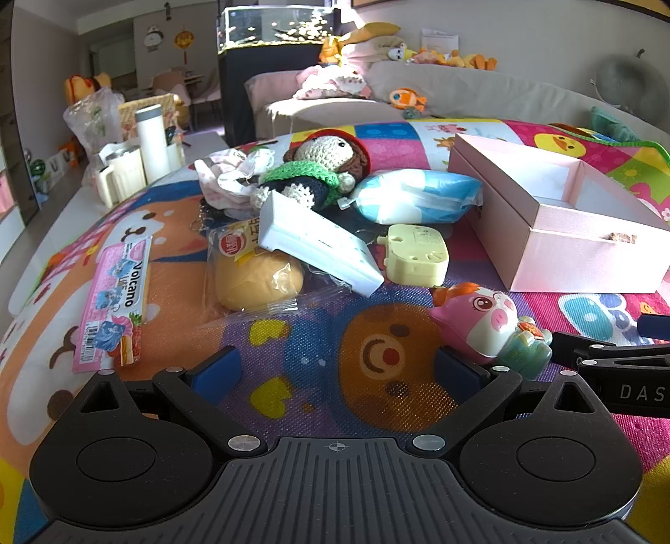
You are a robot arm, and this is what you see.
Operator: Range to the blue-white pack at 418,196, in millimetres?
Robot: 219 mm.
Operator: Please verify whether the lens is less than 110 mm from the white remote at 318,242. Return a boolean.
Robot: False
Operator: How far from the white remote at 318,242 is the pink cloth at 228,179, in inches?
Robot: 4.4 in.
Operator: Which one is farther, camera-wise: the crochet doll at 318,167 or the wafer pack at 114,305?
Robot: The crochet doll.
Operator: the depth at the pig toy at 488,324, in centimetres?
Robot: 12.6 cm.
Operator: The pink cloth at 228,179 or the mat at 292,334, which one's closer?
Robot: The mat.
